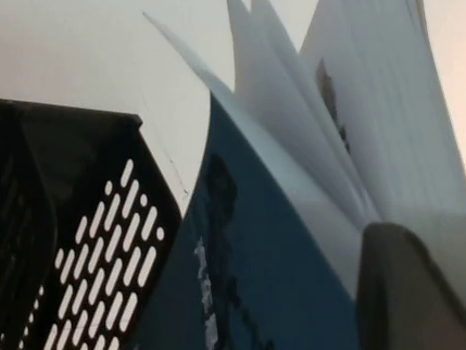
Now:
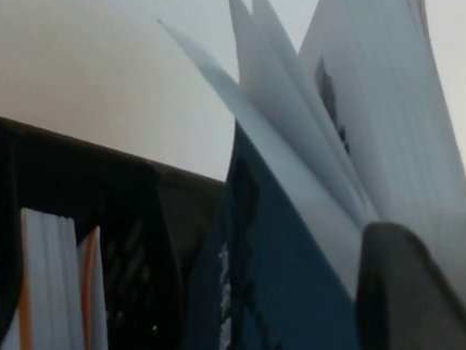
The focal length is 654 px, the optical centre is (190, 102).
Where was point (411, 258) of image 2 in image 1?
on the gripper
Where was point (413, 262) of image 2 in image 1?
on the gripper
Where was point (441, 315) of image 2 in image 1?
on the gripper
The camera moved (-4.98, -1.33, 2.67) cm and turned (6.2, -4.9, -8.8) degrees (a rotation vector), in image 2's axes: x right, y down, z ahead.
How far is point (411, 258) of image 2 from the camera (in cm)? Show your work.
In image 1: it moves with the camera, so can't triangulate
Estimated depth ≈ 9.5 cm
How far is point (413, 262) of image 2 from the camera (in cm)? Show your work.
In image 1: it moves with the camera, so can't triangulate
Estimated depth ≈ 9.3 cm
